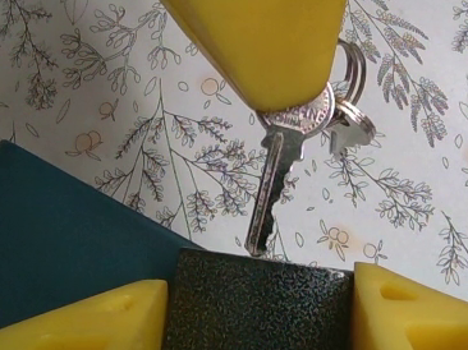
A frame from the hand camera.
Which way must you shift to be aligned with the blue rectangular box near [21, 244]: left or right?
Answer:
left
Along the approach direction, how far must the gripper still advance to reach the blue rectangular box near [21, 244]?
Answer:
About 1.3 centimetres along the axis.
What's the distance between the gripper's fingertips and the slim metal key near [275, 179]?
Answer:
Distance is 2.6 centimetres.
